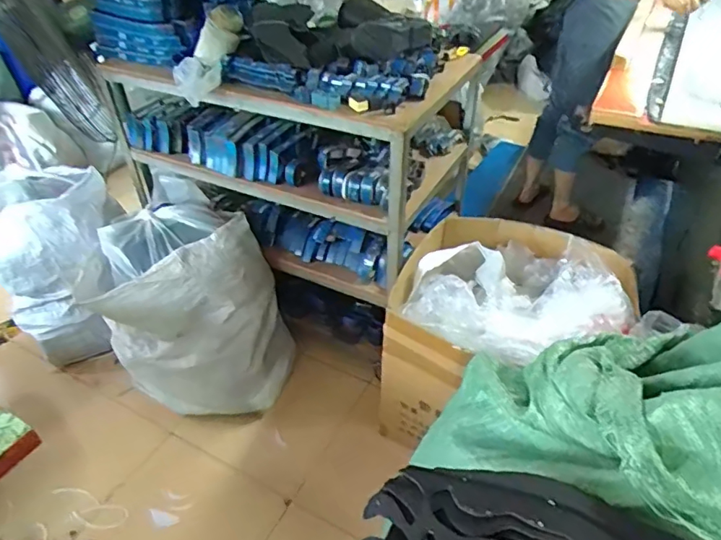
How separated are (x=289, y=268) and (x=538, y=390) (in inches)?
47.58

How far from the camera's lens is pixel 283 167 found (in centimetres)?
151.5

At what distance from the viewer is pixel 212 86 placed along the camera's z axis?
1.37 m

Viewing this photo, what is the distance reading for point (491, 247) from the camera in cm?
162.3

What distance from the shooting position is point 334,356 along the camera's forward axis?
195.2cm

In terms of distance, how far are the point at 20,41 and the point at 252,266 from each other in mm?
920

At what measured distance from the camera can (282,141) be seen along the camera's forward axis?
5.367ft

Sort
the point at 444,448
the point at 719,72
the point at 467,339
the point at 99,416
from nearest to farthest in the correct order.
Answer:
the point at 444,448
the point at 467,339
the point at 719,72
the point at 99,416

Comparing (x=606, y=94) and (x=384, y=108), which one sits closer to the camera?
(x=384, y=108)

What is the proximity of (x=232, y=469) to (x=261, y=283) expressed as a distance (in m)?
0.59

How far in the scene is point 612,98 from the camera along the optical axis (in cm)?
148.7

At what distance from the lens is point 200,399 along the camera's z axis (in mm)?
1660

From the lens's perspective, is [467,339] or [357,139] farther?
[357,139]

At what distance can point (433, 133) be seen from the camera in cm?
182.9

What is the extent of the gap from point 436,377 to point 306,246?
63.5cm

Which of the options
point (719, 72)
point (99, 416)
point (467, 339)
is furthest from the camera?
point (99, 416)

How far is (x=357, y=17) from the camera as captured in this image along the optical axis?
1.51 meters

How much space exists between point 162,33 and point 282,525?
1.40m

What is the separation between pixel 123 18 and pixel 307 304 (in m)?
1.05

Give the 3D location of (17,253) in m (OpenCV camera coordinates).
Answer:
(-1.034, -0.049, 1.560)

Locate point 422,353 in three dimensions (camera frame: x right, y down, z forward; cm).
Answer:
(16.8, 22.8, 141.0)

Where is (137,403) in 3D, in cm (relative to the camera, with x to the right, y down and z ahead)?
(-74.3, 44.5, 172.5)

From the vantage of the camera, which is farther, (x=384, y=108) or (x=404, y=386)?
(x=404, y=386)
